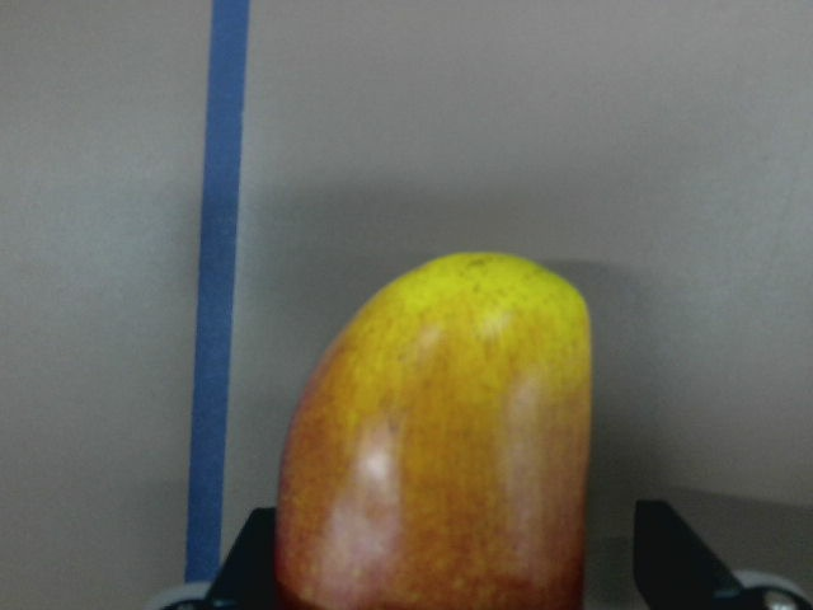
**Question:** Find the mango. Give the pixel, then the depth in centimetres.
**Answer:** 445,445, 10 cm

